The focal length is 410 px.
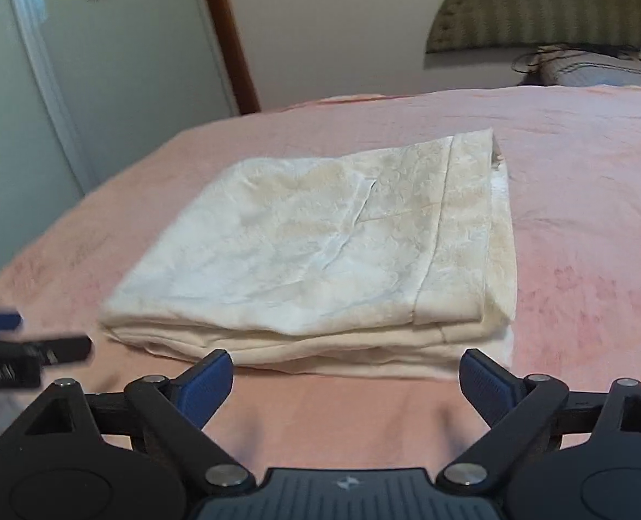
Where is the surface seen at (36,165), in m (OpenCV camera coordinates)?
(-0.727, -0.238, 0.831)

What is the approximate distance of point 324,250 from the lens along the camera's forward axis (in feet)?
0.921

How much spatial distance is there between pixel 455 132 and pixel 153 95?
1.127 meters

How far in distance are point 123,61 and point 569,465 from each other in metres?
1.438

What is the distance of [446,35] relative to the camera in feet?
3.917

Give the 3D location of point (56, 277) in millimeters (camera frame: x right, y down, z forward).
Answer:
(-343, 22, 446)

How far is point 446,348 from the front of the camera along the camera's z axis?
0.199 metres

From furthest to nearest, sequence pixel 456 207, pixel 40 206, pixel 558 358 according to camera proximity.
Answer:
pixel 40 206
pixel 456 207
pixel 558 358

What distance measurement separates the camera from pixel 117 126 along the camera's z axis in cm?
110.7

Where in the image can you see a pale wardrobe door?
(23,58)

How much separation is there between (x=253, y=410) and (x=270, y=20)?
1.634m

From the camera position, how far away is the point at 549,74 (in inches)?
36.07

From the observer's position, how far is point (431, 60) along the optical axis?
1302 mm

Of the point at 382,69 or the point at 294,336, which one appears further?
the point at 382,69

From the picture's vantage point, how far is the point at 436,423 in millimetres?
186

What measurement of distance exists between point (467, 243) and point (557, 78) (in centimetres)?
94.9

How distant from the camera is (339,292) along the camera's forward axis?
0.237 metres

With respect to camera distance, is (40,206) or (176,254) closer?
(176,254)

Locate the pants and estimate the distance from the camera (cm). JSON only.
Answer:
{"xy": [334, 244], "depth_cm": 28.1}
